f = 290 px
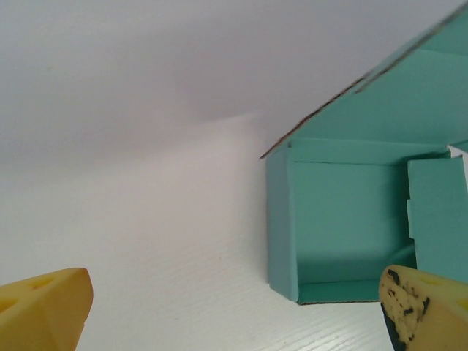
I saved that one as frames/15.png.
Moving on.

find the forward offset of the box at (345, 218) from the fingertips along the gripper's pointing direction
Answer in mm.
Roughly 135 mm ahead of the tips.
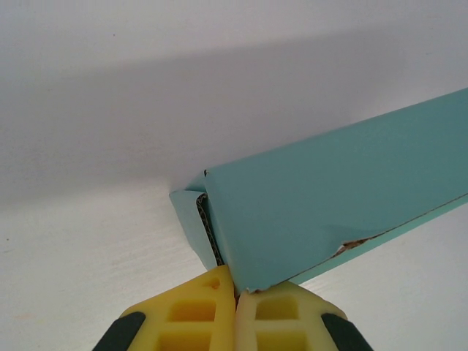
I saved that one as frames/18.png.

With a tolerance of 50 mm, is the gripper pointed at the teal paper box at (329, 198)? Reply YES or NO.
YES.
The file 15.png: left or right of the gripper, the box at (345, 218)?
The answer is right.
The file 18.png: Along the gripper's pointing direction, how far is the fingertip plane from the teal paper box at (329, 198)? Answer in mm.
Looks like 11 mm.
